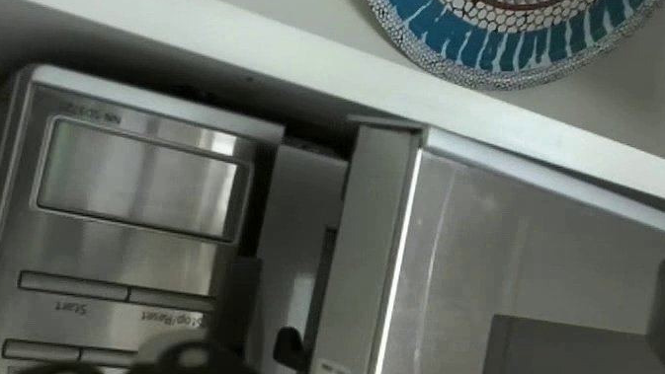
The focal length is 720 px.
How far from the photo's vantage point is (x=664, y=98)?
0.894m

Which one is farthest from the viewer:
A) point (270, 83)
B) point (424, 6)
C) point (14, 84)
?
point (424, 6)

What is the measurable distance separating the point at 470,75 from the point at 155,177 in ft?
1.807

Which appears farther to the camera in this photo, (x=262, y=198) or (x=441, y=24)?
(x=441, y=24)

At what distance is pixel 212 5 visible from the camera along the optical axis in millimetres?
229

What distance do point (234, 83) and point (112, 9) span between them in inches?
2.20

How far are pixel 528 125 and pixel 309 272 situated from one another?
11.1 centimetres

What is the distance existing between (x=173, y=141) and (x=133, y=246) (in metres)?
0.036

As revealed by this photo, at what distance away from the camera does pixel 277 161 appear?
0.858 feet

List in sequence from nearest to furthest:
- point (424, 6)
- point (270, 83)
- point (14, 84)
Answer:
1. point (14, 84)
2. point (270, 83)
3. point (424, 6)

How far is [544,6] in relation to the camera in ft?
2.389

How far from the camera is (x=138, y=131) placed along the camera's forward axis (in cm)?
23.0

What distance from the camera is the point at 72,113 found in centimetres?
22.0

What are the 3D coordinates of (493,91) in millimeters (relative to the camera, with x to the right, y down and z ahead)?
(167, -99, 757)

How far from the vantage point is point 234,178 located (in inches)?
9.73

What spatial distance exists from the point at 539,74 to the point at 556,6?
0.072 metres

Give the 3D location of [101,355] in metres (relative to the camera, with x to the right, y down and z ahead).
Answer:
(-0.072, 0.053, 0.225)

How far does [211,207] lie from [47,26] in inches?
3.04

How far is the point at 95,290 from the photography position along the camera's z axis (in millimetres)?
224

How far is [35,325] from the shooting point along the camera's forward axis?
0.216 metres

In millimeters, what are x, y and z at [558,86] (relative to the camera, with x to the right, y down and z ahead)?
(250, -111, 808)

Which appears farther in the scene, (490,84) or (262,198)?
(490,84)
